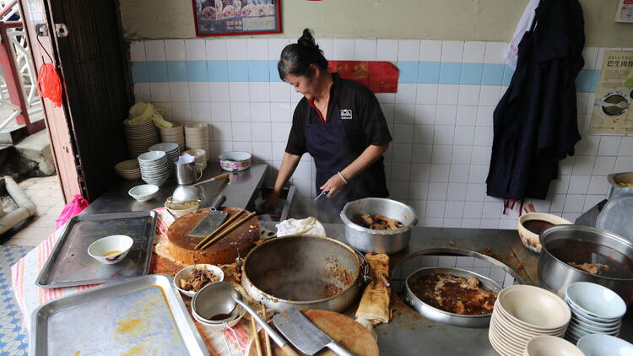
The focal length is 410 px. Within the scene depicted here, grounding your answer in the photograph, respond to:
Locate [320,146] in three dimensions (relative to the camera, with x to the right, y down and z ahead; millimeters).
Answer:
(28, -233, 3021)

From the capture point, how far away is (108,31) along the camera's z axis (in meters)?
3.20

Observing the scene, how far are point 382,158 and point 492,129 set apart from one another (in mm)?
1064

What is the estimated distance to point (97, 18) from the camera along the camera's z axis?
3.03 metres

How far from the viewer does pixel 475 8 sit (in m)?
3.16

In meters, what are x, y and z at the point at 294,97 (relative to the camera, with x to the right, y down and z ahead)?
(-0.18, -0.68, 3.46)

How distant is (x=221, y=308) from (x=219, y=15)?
2480 millimetres

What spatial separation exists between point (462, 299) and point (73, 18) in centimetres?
293

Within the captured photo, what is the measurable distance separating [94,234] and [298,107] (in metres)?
1.55

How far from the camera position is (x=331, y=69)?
3.34 metres

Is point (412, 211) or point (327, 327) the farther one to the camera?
point (412, 211)

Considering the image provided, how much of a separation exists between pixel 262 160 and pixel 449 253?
6.91ft

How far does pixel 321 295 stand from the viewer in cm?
186

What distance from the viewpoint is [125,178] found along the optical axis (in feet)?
10.5

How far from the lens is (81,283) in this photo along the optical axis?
177 cm

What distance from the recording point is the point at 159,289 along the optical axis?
5.78ft

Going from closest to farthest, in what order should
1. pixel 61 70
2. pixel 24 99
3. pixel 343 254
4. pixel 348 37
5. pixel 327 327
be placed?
pixel 327 327 → pixel 343 254 → pixel 61 70 → pixel 348 37 → pixel 24 99

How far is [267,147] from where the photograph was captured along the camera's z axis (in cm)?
366

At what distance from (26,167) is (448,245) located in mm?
5934

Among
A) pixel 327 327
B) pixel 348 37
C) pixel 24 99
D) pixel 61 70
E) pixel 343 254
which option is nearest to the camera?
pixel 327 327

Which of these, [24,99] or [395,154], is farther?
[24,99]

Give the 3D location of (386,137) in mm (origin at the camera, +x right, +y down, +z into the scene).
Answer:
(475, -274, 2799)

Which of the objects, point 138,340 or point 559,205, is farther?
point 559,205
